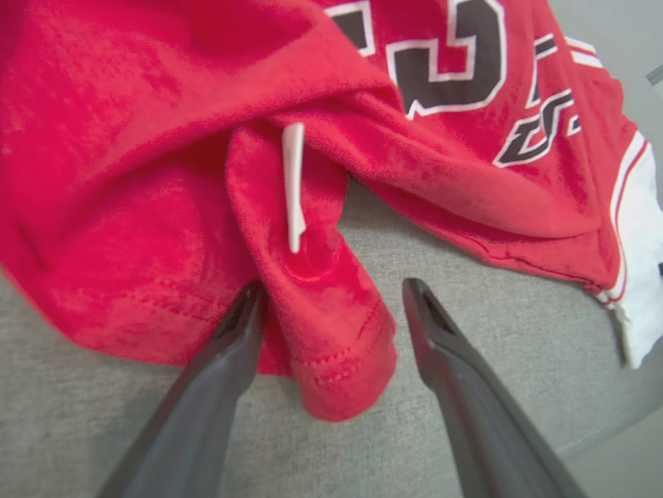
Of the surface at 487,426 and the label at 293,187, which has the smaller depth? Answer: surface at 487,426
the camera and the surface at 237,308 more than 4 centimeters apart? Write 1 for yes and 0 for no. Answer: 1
